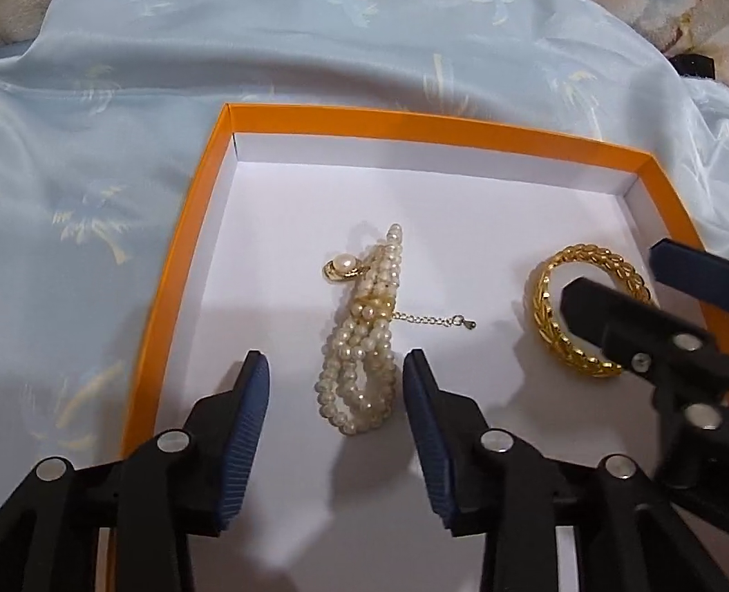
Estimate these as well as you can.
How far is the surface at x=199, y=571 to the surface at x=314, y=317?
Approx. 9 centimeters
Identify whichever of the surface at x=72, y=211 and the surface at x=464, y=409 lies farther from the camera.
The surface at x=72, y=211
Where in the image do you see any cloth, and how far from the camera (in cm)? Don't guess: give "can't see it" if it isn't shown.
x=23, y=217, 15 centimeters
